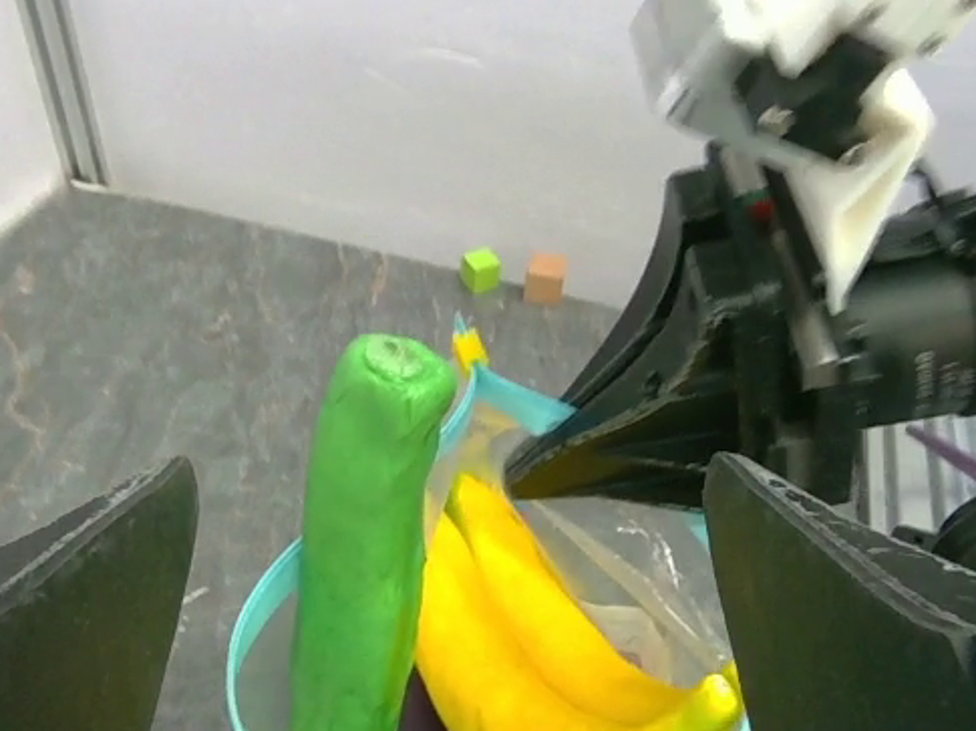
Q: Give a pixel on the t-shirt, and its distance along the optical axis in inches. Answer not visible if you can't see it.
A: not visible
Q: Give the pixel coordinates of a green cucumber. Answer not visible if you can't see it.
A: (367, 548)
